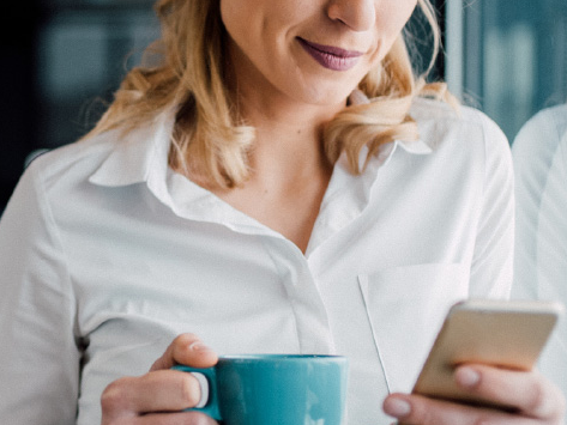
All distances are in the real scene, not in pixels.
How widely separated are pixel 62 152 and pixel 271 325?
265mm

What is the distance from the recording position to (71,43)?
14.7m

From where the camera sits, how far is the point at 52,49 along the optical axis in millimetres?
14576

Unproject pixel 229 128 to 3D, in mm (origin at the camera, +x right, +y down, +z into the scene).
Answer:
(-51, -79, 1025)

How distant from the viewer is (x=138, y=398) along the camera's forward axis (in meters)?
0.71

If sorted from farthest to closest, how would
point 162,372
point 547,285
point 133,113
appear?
point 133,113, point 547,285, point 162,372

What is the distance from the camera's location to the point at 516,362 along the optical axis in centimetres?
65

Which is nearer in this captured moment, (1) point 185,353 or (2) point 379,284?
(1) point 185,353

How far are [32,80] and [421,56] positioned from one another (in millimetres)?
13158

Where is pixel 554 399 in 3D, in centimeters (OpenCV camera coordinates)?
(15, 11, 68)

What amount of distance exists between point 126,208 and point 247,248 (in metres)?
0.12

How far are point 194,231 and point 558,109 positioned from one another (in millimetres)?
315

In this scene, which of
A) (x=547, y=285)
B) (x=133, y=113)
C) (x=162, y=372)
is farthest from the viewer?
(x=133, y=113)

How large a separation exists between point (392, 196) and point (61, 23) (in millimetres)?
14143

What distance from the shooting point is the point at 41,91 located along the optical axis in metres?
13.9

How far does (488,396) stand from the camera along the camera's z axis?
0.65 metres

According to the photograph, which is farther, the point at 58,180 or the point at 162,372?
the point at 58,180

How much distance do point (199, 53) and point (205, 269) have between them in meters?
0.24

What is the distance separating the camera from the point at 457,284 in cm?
96

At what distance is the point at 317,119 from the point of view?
1.06 m

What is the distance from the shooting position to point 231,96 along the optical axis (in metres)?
1.08

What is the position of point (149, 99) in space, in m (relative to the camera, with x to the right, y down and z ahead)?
(-0.14, -0.12, 1.11)

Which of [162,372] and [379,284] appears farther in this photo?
[379,284]
